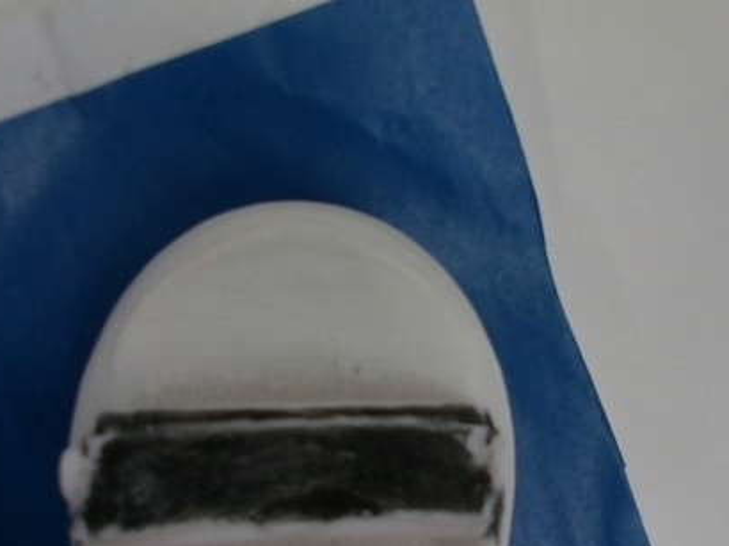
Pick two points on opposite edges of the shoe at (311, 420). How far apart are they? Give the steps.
True size ≈ 6.2 cm
Edges: (73, 420), (511, 420)
Size in the image = 511 - 73 = 438 px
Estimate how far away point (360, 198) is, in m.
0.126
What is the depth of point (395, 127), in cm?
12.5
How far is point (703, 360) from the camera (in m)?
0.141
